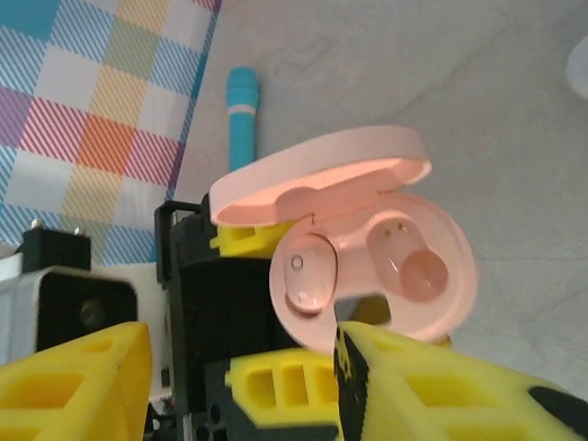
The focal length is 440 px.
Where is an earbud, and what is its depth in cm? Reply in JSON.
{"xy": [311, 261], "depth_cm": 12.8}
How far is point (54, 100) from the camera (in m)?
0.711
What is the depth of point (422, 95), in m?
0.393
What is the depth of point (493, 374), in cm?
6.7
